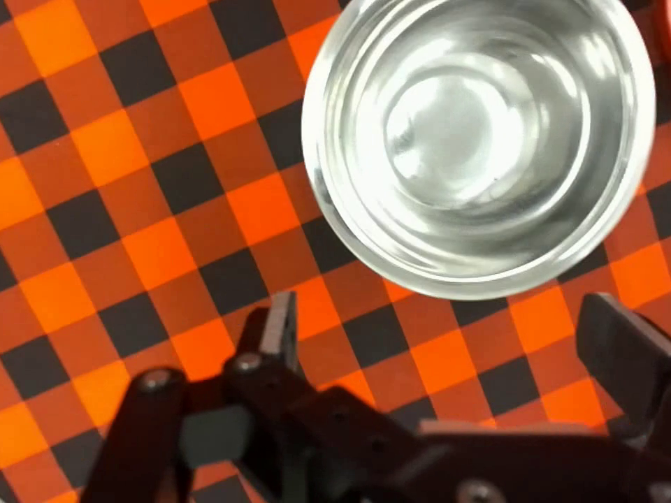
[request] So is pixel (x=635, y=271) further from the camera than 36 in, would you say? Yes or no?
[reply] No.
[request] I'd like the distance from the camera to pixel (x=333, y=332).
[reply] 0.382 m.
